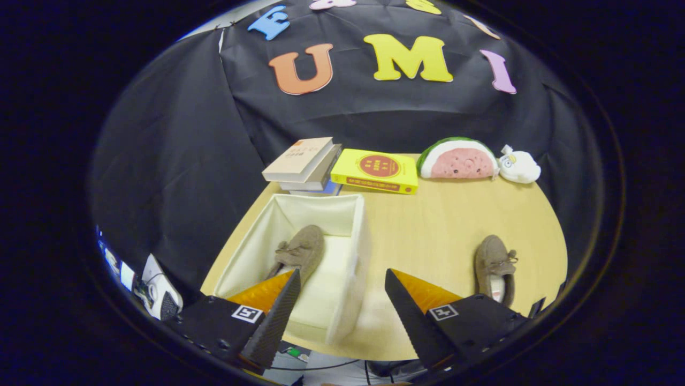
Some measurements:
point-to-point distance the watermelon-slice plush at pixel (456, 158)–the cream fabric storage box at pixel (357, 252) - 47.0cm
camera-to-cream fabric storage box distance - 22.3cm
which farther the watermelon-slice plush or the table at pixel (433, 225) - the watermelon-slice plush
depth at the yellow book - 51.7cm
the yellow book length estimate - 26.4cm
